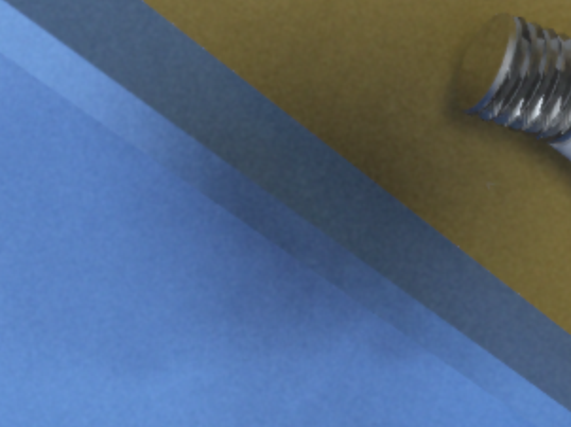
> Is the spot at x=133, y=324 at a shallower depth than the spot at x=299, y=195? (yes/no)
no
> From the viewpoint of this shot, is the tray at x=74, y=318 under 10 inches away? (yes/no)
yes
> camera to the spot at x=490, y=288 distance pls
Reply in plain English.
Its depth is about 5.9 inches.
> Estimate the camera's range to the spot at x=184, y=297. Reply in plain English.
6.1 inches.
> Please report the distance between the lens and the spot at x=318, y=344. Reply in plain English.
The depth is 6.4 inches.
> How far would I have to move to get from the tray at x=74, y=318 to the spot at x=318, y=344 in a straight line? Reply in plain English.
approx 1.9 inches
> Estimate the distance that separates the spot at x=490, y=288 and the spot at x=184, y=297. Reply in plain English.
approx 2.3 inches
